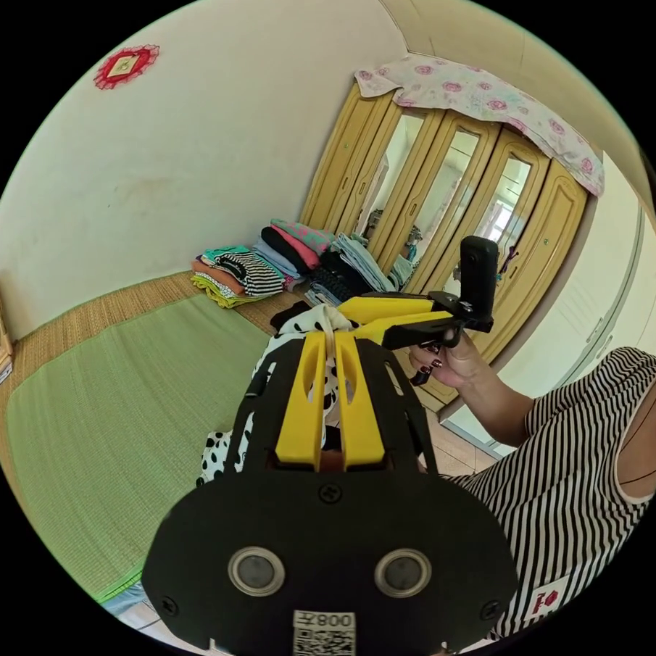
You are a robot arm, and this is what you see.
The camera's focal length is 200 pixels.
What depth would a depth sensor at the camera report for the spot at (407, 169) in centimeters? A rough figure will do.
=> 106
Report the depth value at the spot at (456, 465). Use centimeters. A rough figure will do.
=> 125
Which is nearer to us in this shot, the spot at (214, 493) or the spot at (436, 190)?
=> spot at (214, 493)
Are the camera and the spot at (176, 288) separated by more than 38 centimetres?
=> yes
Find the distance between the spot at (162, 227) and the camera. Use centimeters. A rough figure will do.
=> 73
